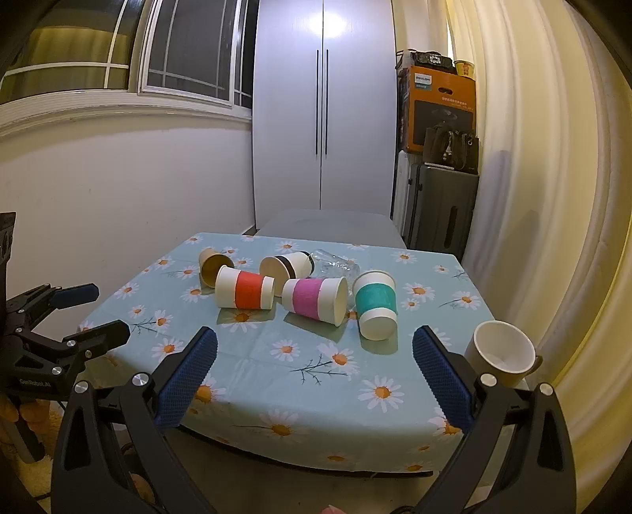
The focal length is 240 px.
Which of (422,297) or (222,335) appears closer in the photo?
(222,335)

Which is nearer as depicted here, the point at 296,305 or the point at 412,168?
the point at 296,305

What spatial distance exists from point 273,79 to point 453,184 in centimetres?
134.9

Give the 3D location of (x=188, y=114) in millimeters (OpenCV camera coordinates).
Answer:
(-589, -702, 883)

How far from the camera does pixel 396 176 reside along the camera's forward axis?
1.499m

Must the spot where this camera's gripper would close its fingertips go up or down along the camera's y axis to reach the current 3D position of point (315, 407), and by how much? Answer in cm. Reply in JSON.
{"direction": "down", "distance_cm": 12.6}

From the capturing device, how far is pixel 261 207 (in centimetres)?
177.9

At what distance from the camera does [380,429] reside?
210 millimetres

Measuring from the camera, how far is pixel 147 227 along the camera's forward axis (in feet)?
2.634

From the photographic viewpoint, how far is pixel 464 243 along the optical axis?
1082mm

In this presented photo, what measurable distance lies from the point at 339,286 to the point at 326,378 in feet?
0.433

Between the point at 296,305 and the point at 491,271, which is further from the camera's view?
the point at 491,271

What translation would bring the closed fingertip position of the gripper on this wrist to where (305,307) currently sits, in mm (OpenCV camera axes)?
(-12, 29, 228)

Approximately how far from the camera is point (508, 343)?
0.803 ft

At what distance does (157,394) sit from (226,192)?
1.507 meters

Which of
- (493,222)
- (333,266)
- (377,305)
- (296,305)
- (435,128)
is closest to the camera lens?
(377,305)

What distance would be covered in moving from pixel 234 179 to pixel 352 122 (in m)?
0.861

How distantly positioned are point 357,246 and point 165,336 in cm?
49.9

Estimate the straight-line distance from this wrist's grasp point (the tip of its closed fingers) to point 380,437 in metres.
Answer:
0.186

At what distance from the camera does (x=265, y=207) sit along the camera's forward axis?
1775mm

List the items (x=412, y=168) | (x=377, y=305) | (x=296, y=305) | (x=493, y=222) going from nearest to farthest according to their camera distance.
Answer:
1. (x=377, y=305)
2. (x=296, y=305)
3. (x=493, y=222)
4. (x=412, y=168)

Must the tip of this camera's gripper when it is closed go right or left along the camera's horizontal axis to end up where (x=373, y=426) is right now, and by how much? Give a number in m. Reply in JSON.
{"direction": "right", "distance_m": 0.065}

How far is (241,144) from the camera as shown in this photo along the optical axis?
145.9 cm

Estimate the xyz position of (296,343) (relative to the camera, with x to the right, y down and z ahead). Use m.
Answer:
(-0.024, 0.115, 0.334)

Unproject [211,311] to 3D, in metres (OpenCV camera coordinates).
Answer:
(-0.175, 0.084, 0.390)

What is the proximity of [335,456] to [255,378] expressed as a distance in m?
0.147

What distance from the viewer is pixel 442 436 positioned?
194 mm
